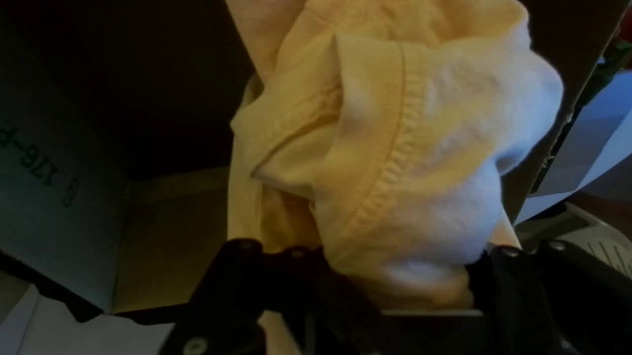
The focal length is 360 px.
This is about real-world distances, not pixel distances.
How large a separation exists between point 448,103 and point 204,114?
18.76 inches

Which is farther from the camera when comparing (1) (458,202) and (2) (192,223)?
(2) (192,223)

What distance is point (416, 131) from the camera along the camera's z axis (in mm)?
97

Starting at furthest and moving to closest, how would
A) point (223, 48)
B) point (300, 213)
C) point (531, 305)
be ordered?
point (223, 48)
point (300, 213)
point (531, 305)

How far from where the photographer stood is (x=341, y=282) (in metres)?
0.099

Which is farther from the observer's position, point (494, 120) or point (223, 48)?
point (223, 48)

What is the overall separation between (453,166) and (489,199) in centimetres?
1.6

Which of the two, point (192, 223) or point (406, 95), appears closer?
point (406, 95)

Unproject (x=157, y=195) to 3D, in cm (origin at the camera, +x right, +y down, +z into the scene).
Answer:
(-22.1, 2.2, 50.3)

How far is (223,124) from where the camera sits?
541 millimetres

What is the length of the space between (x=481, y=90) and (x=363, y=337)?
0.235 feet

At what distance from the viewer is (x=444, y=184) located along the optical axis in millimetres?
99

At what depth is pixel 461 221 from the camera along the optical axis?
0.338 ft

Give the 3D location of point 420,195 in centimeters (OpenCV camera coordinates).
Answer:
(2.8, 0.5, 9.8)

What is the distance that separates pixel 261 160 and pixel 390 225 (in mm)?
47

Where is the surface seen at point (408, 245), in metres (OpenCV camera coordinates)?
(0.026, 0.019, 0.102)

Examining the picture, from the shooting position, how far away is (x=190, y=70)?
1.554 ft

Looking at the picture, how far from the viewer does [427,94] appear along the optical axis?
0.320 ft

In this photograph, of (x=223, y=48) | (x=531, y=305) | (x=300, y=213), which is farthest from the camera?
(x=223, y=48)

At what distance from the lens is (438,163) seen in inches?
3.88

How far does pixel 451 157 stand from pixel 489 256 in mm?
47

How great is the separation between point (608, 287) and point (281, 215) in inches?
4.28

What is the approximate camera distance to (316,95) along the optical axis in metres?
0.111
